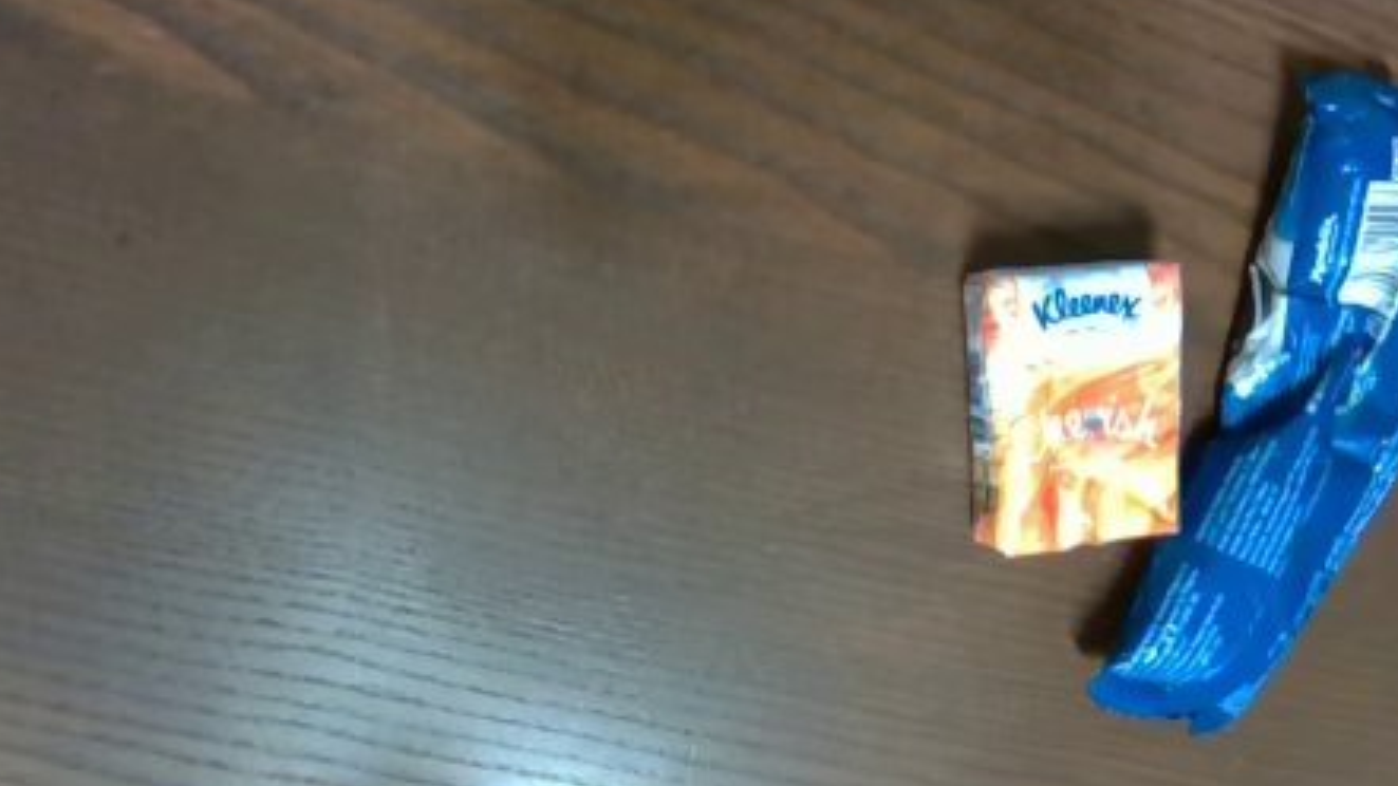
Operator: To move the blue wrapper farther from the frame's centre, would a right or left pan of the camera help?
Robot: Left
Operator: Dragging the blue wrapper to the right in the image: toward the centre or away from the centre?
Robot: Away from the centre
